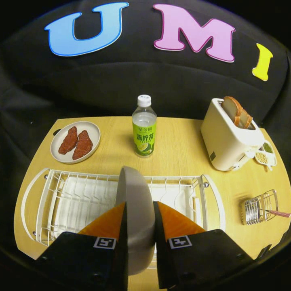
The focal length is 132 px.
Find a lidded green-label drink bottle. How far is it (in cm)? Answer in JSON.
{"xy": [144, 126], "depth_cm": 30.6}
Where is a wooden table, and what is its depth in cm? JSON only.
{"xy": [179, 149], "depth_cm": 44.1}
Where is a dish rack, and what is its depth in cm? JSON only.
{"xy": [58, 197], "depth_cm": 30.7}
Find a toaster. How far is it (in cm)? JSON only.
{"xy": [229, 139], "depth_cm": 28.7}
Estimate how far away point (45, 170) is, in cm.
35.2
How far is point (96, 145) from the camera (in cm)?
42.3
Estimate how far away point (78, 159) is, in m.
0.38
